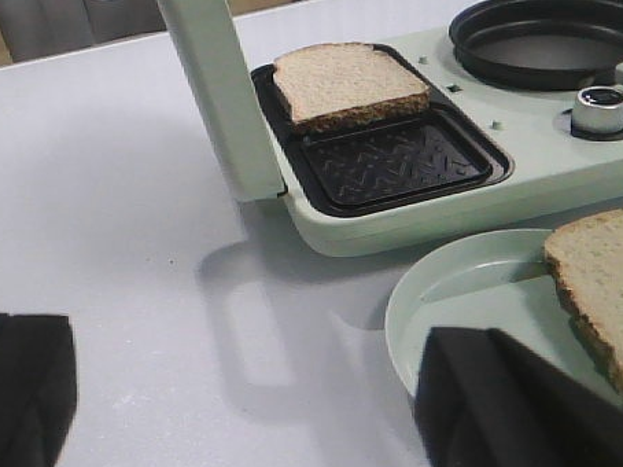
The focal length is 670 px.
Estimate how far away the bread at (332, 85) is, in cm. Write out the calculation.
Real size ≈ 10.5 cm
Endpoints: (281, 95), (410, 72)
Size in pixels = √((410 - 281)² + (95 - 72)²) = 131 px
Depth = focal length × real size / size in pixels = 670 × 10.5 / 131 = 53.7 cm
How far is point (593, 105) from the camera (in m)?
0.448
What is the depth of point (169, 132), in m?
0.669
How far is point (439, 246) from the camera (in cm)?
46.3
